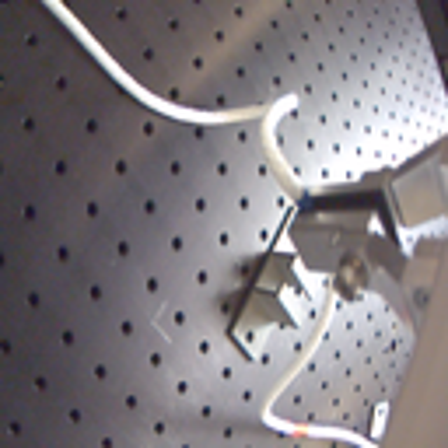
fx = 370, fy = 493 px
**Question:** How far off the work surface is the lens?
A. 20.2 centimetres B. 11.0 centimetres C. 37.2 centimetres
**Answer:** A.

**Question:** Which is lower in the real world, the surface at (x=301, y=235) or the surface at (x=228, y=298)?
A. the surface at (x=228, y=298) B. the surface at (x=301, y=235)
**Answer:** A.

